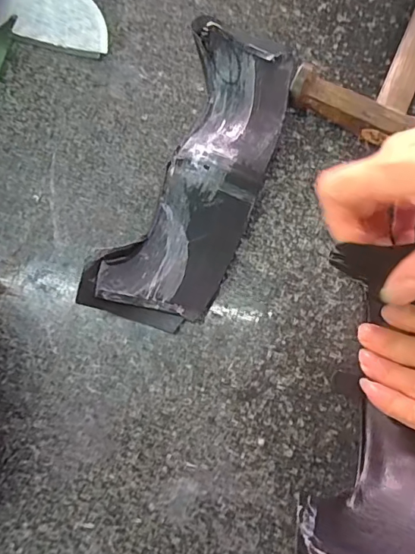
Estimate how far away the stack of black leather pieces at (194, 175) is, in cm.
29.5
